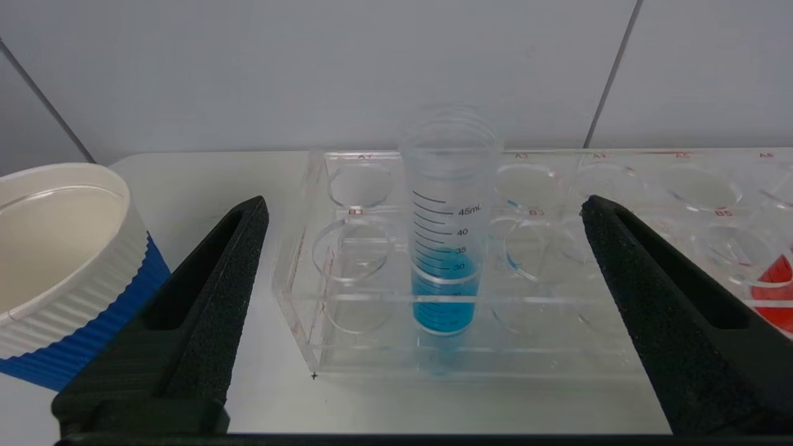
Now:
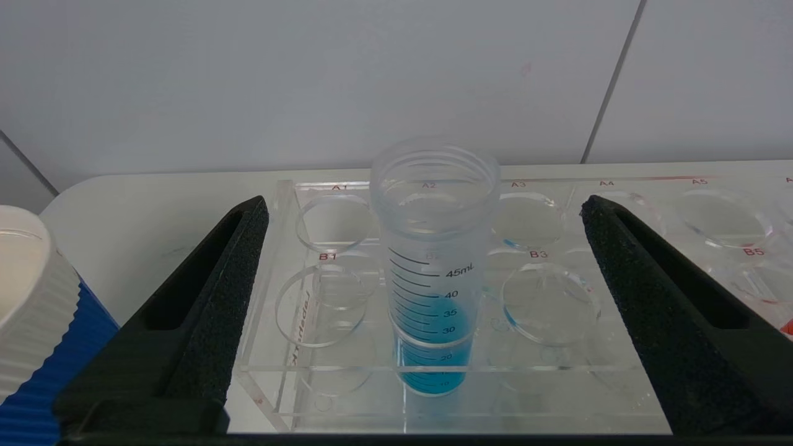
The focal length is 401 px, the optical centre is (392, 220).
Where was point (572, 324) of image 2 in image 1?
[564, 274]
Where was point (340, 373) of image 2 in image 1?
[363, 314]
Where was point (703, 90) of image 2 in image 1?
[687, 71]
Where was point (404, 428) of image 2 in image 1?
[418, 362]
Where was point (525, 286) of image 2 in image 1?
[524, 243]
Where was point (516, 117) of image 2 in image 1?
[518, 95]
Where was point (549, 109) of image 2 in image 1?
[547, 88]
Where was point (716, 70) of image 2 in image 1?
[699, 52]
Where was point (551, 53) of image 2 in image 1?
[550, 36]
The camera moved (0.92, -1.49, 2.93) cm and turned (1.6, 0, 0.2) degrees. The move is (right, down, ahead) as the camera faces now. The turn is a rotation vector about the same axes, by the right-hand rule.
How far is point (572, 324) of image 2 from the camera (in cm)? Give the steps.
Match in image 1: (564, 274)
Lens distortion: small
With the camera's turn undone = (564, 274) rotated by (-1.6, 0, -0.2) degrees = (565, 285)
Disparity in y = 285 − 324 = -39 px
Pixels from centre = 285 − 220 = 65 px
Depth = (focal length × move down − pixels from centre × move ahead) ÷ disparity = (401 × (-1.49) − 65 × 2.93) ÷ (-39) = (-597.49 − 190.45) ÷ (-39) = -787.94 ÷ (-39) = 20.2 cm
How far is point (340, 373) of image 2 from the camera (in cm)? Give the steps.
Match in image 1: (363, 314)
Lens distortion: small
With the camera's turn undone = (363, 314) rotated by (-1.6, 0, -0.2) degrees = (363, 326)
Disparity in y = 326 − 373 = -47 px
Pixels from centre = 326 − 220 = 106 px
Depth = (focal length × move down − pixels from centre × move ahead) ÷ disparity = (401 × (-1.49) − 106 × 2.93) ÷ (-47) = (-597.49 − 310.58) ÷ (-47) = -908.07 ÷ (-47) = 19.3 cm
